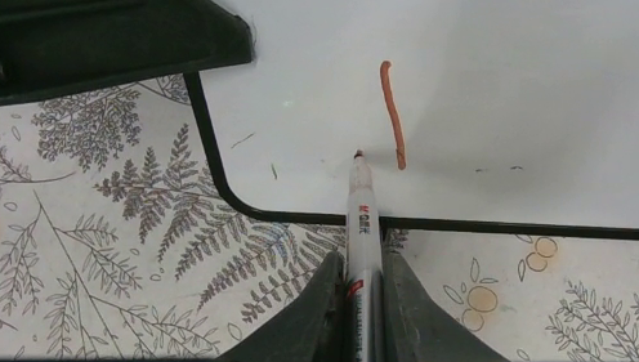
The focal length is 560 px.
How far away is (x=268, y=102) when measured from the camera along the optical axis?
0.208m

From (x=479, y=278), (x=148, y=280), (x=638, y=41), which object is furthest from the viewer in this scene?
(x=148, y=280)

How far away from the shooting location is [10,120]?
0.303 metres

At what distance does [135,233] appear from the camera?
0.272m

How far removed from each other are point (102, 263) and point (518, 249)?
193 mm

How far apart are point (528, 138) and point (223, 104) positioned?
113mm

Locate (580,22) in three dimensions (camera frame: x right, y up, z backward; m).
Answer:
(0.080, 0.048, -0.164)

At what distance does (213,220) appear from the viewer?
0.267 m

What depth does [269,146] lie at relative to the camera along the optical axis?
0.729ft

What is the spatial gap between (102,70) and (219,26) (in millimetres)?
40

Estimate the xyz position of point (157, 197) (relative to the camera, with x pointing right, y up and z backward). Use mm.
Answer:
(-77, -8, -276)

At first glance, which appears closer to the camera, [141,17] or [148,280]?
[141,17]

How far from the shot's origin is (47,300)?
270 mm

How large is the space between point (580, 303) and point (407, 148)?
4.06 inches

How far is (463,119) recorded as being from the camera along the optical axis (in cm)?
19.5

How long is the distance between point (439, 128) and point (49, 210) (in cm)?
19.7

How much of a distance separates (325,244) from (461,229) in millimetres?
63

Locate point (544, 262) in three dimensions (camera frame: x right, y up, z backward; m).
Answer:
(0.099, -0.036, -0.235)

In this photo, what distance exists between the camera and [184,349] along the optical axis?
252 millimetres

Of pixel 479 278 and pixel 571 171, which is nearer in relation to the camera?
pixel 571 171

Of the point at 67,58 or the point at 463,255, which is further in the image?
the point at 463,255

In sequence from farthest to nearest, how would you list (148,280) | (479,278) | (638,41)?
(148,280) → (479,278) → (638,41)

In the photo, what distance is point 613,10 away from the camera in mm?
160
